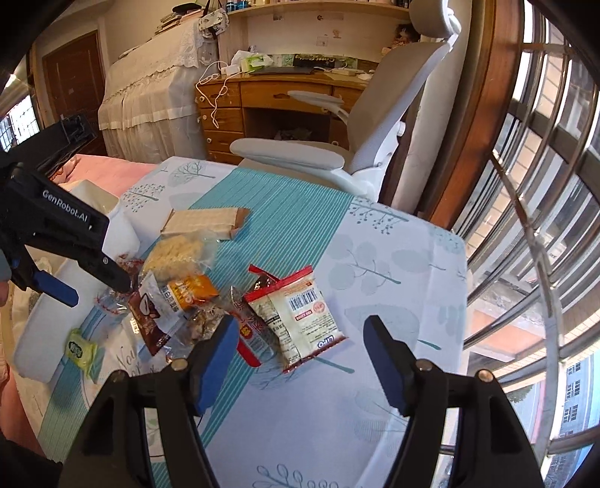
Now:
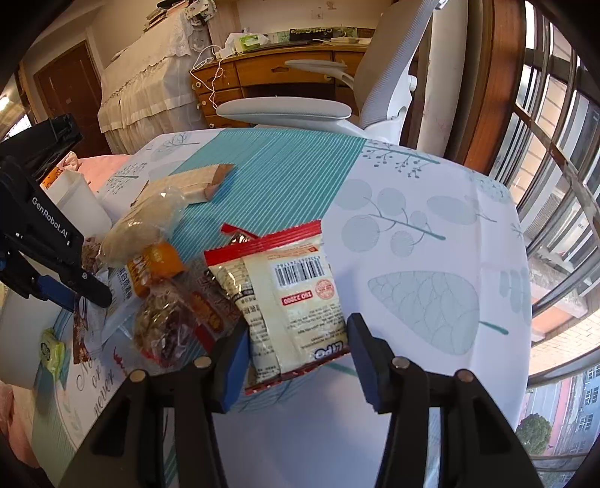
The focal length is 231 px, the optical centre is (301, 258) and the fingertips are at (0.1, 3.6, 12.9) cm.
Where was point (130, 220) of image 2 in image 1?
[170, 251]
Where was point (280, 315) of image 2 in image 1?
[295, 326]
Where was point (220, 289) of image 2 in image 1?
[251, 311]
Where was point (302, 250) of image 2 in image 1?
[303, 285]
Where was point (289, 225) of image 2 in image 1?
[294, 267]
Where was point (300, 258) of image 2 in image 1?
[302, 291]
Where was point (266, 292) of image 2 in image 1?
[287, 316]
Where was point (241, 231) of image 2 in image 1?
[266, 273]
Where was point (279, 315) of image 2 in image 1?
[295, 326]
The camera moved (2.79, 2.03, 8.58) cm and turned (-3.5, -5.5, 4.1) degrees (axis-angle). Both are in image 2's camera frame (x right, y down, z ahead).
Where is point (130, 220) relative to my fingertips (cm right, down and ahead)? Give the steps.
In image 1: (170, 251)
Lens distortion: too large to triangulate
Depth by eye: about 16.0 cm
Right of the camera: about -15.0 cm
Down from the camera: about -3.4 cm
Offset = (right, down, depth) - fingertips = (-15.0, -3.4, 16.0) - (0.1, 3.6, 12.9) = (-15.1, -7.0, 3.1) cm
Between the fingers? no
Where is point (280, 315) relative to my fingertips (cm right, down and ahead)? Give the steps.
In image 1: (295, 326)
Lens distortion: small
Corrected for the turn = (295, 326) rotated by (3.5, 5.5, -4.1) degrees = (321, 311)
Parallax in x = 321 - 280 = 41 px
Pixels from centre = 321 - 301 = 20 px
Depth = (focal length * move right - pixels from centre * move ahead) / parallax = (231 * 2.79 - 20 * 8.58) / 41 = (644.49 - 171.6) / 41 = 472.89 / 41 = 11.5 cm
Right of the camera = (x - centre x) * depth / focal length = (280 - 301) * 11.5 / 231 = -1.0 cm
Down from the camera = (y - centre y) * depth / focal length = (315 - 258) * 11.5 / 231 = 2.8 cm
Offset = (right, down, depth) - fingertips = (-1.0, 2.8, 11.5) - (0.1, 3.6, 12.9) = (-1.1, -0.8, -1.4) cm
Between the fingers? maybe
